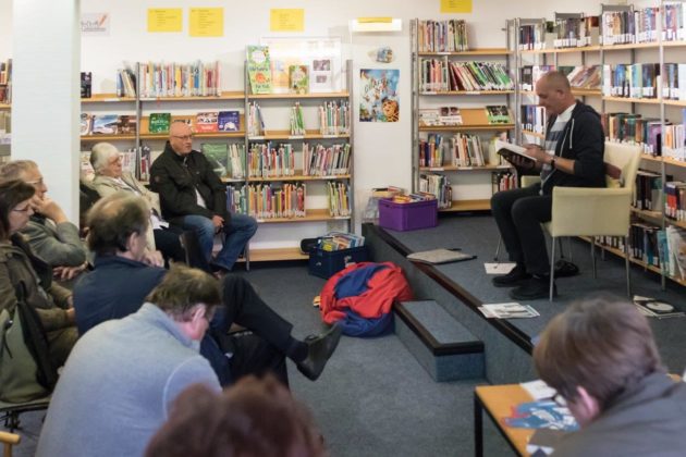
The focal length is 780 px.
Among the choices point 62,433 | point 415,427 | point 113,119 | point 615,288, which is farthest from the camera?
point 113,119

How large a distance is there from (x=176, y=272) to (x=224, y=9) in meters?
5.21

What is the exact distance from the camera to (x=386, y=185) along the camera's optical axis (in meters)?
7.52

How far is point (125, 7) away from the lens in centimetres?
700

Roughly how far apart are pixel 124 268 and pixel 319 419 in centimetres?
158

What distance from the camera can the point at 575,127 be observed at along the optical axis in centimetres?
473

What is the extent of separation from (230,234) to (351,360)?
221cm

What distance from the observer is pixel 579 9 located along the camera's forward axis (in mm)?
7500

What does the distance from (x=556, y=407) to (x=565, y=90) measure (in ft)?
9.32

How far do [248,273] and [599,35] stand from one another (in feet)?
11.9

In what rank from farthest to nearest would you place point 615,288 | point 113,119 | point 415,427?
point 113,119, point 615,288, point 415,427

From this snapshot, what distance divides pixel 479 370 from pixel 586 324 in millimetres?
2951

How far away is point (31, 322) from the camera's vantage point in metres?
2.92

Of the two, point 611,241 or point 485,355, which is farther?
point 611,241

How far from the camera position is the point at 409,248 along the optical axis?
6.23 metres

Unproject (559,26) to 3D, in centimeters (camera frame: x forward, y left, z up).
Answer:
(670, -185, 173)

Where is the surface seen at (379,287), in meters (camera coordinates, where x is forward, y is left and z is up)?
(5.57, -0.26, -0.42)

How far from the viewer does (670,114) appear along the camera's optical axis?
5715 mm

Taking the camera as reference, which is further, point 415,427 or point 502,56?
point 502,56

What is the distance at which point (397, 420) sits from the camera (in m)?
3.93

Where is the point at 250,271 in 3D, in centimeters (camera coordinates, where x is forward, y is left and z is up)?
(727, 86, -40)

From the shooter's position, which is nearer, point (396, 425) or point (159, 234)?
point (396, 425)

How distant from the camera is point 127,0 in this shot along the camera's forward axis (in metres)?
7.00
